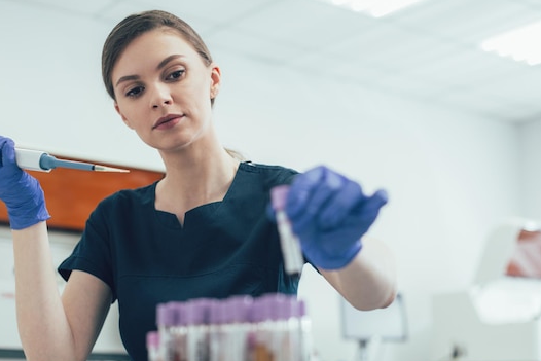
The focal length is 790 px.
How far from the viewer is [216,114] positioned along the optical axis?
4.40 meters

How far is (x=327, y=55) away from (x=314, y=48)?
0.42 ft

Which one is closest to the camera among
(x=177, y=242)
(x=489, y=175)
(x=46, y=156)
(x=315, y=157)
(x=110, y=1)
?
(x=46, y=156)

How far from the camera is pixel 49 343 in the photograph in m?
1.19

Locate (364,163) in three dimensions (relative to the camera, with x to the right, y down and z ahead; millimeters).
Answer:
(596, -111, 5025)

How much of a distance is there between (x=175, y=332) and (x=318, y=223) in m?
0.18

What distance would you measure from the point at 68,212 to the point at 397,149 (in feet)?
10.0

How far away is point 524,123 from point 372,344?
2309 mm

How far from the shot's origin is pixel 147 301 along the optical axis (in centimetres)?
121

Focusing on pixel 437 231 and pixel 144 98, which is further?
pixel 437 231

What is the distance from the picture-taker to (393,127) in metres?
5.26

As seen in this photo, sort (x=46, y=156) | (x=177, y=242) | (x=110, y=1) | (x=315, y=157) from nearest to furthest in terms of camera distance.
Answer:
(x=46, y=156) → (x=177, y=242) → (x=110, y=1) → (x=315, y=157)

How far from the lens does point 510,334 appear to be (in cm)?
390

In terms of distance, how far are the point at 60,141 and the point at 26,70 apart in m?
0.37

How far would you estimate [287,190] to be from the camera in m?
0.76

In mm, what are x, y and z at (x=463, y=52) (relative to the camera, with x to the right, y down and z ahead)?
(1117, -738, 4610)

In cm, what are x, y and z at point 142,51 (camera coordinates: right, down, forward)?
(-20, -20, 123)

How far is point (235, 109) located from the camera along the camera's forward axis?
447 centimetres

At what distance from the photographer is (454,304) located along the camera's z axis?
14.1 feet

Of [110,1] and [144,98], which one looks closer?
[144,98]

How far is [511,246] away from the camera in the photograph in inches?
157

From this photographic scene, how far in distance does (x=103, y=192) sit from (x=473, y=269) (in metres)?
3.52

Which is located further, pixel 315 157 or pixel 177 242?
pixel 315 157
